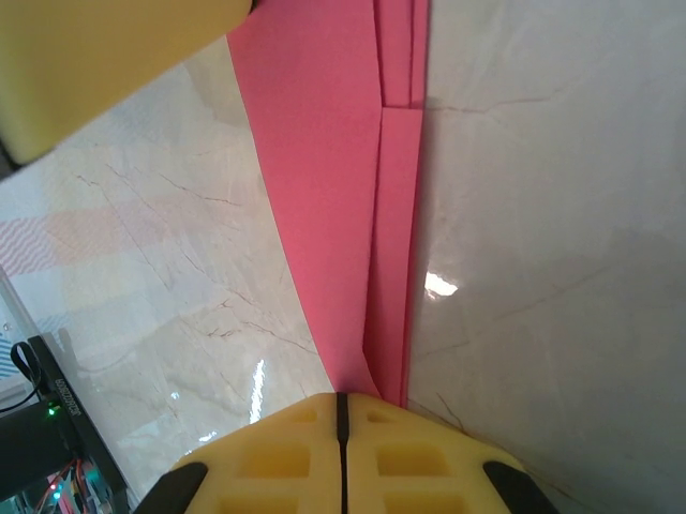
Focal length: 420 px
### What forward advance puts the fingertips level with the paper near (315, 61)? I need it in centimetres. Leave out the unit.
1

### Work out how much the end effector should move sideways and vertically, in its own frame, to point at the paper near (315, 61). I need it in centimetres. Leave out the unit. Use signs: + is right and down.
(-1, -7)

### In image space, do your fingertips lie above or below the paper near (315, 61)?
below

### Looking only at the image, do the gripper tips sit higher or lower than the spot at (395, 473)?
higher

